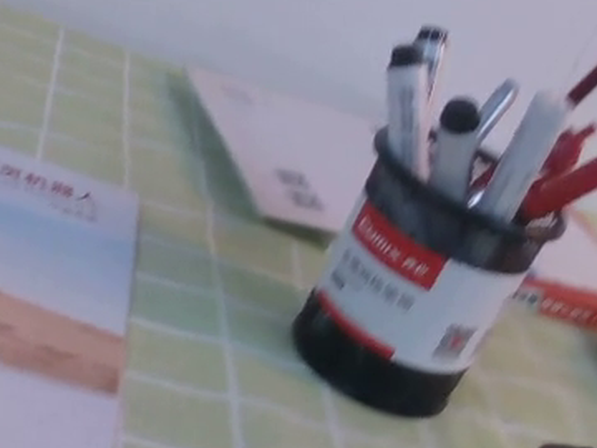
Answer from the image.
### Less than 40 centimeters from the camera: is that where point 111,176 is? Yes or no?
no

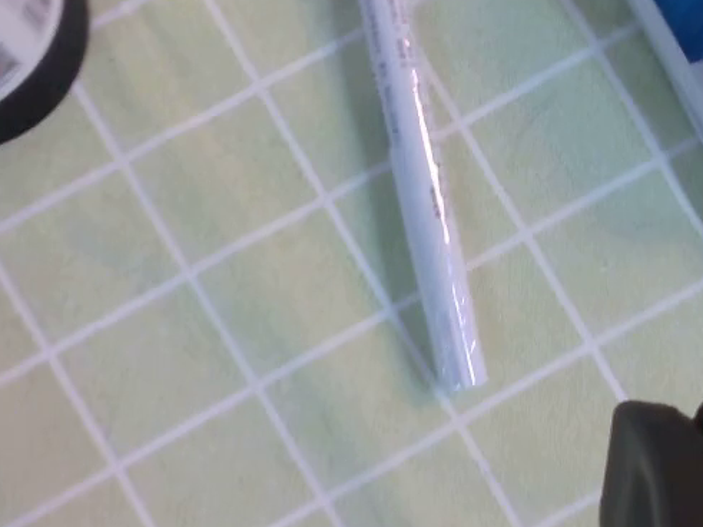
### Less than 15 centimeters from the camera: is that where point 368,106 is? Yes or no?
no

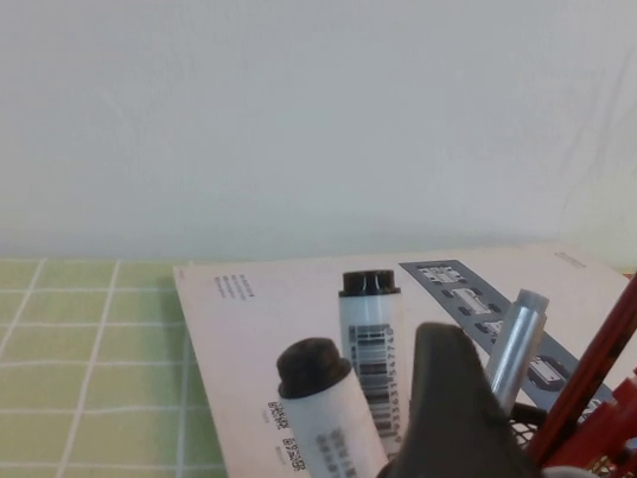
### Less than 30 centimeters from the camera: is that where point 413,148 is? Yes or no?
no

